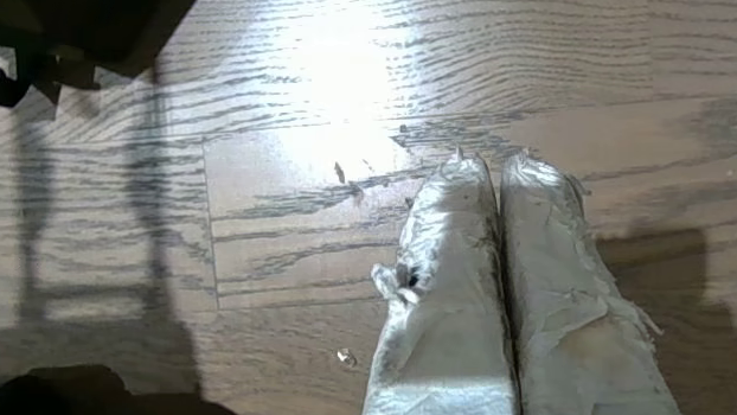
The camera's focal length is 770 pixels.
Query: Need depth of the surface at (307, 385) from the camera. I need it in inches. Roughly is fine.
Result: Roughly 23 in.
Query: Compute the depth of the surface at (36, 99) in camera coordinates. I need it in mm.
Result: Roughly 594 mm.
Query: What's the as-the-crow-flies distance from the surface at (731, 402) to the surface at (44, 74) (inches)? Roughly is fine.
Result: Roughly 22 in.
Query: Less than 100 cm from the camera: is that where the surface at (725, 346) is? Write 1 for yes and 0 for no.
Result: 1
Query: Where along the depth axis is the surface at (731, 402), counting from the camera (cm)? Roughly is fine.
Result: Roughly 53 cm.
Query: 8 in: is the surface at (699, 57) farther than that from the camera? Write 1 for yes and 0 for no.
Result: 1
